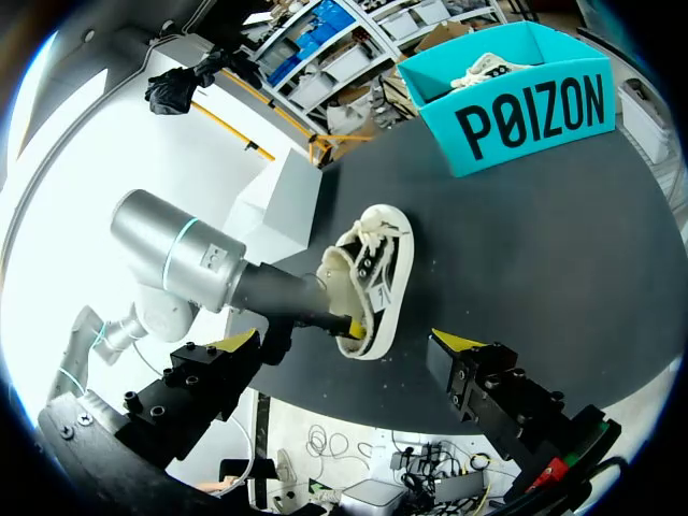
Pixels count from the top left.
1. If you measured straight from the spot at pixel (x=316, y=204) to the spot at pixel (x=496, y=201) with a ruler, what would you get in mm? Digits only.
479
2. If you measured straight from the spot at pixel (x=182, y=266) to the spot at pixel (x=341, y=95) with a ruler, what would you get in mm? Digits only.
2558
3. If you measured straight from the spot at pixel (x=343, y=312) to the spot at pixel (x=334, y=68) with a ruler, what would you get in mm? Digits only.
2139
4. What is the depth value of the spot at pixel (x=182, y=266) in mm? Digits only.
195
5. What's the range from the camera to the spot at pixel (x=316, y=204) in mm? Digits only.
643
